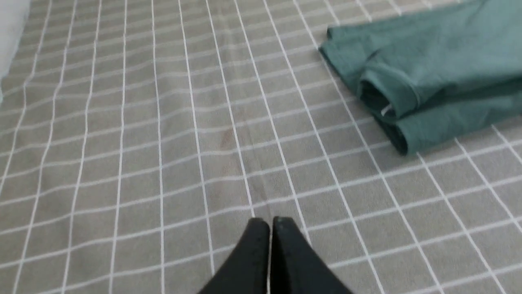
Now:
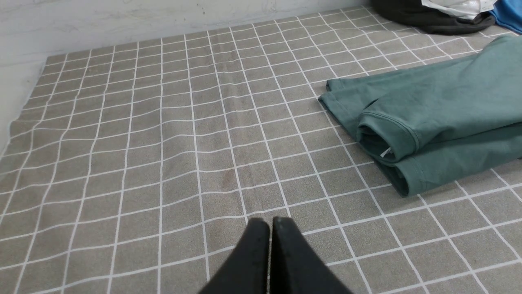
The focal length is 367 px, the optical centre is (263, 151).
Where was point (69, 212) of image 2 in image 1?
[69, 174]
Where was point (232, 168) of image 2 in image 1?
[231, 126]
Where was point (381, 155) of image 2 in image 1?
[382, 112]
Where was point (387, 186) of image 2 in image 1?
[386, 144]
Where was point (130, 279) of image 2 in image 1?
[135, 241]
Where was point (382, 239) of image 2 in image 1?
[379, 199]
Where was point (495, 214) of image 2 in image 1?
[492, 173]
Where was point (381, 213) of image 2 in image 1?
[379, 172]
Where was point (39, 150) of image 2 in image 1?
[33, 108]
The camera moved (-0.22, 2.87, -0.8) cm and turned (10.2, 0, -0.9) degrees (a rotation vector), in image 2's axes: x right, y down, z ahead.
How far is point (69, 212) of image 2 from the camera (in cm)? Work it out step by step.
Same point in image 1: (69, 174)
Lens distortion: small
Without the rotation = (69, 174) rotated by (-10.2, 0, 0.9) degrees = (63, 238)
Shift in y = 238 - 212 = 26 px
Pixels from centre = 238 - 151 = 87 px
Depth = (focal length * move down - pixels from centre * move ahead) / shift = (367 * 2.87 - 87 * (-0.8)) / 26 = (1053.29 - (-69.6)) / 26 = 1122.89 / 26 = 43.2 cm
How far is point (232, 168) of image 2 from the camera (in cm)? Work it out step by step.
Same point in image 1: (231, 126)
Lens distortion: small
Without the rotation = (231, 126) rotated by (-10.2, 0, 0.9) degrees = (231, 191)
Shift in y = 191 - 168 = 23 px
Pixels from centre = 191 - 151 = 40 px
Depth = (focal length * move down - pixels from centre * move ahead) / shift = (367 * 2.87 - 40 * (-0.8)) / 23 = (1053.29 - (-32)) / 23 = 1085.29 / 23 = 47.2 cm
